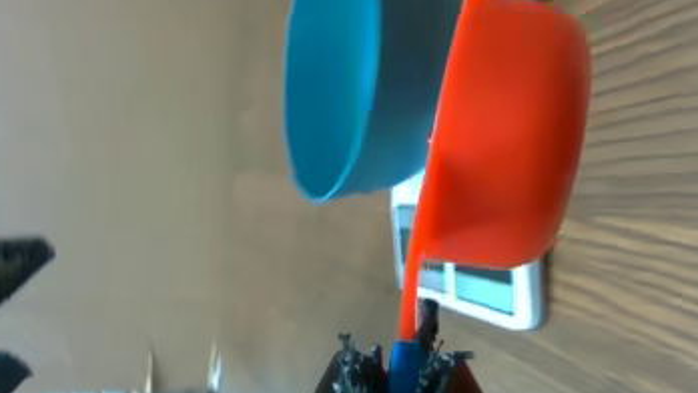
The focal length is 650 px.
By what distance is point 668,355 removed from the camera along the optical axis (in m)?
0.261

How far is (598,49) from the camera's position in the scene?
0.998 ft

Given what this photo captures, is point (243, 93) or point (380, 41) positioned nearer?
point (380, 41)

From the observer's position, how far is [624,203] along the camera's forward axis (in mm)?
287

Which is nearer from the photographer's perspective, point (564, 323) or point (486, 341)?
point (564, 323)

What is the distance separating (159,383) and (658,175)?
107.4 centimetres

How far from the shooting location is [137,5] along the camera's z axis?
105.1cm

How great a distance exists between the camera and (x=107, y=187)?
1092 mm

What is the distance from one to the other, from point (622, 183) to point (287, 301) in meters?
0.547

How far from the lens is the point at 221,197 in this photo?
3.825ft

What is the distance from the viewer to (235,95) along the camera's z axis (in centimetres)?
114.2

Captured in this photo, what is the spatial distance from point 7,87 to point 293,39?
0.729 m

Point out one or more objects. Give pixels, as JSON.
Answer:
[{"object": "red scoop", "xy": [508, 133]}]

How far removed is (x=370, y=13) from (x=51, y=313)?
34.45 inches

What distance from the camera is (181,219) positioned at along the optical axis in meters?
1.148

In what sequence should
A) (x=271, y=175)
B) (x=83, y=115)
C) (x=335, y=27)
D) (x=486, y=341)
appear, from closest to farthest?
(x=486, y=341) < (x=335, y=27) < (x=271, y=175) < (x=83, y=115)

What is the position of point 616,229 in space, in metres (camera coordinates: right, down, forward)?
(0.124, 0.015, 0.291)

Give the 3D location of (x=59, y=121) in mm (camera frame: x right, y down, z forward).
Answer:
(-441, -118, 1045)
